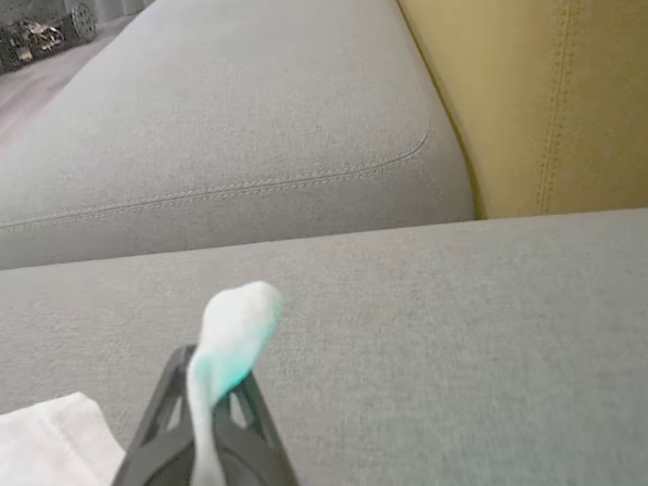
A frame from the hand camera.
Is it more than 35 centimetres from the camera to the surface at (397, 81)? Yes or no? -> yes
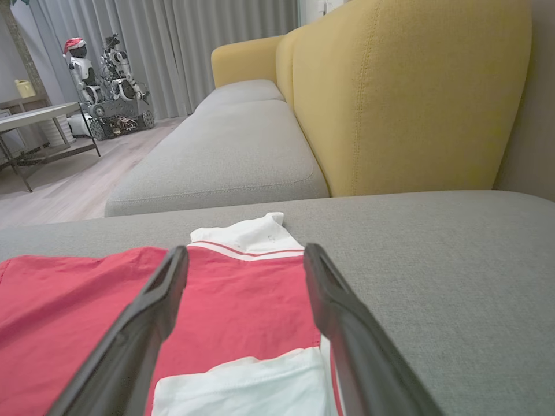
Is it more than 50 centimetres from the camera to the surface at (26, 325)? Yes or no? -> no
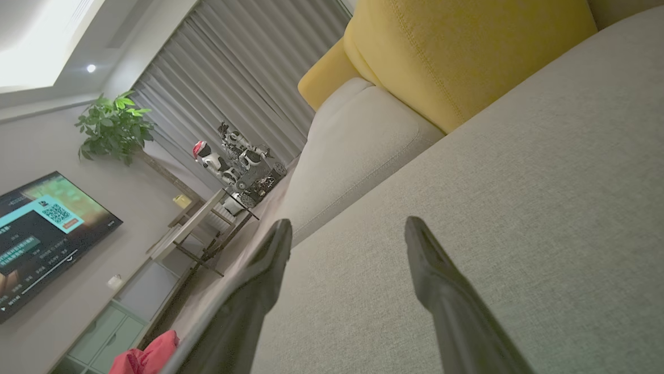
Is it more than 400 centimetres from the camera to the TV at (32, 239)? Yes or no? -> no
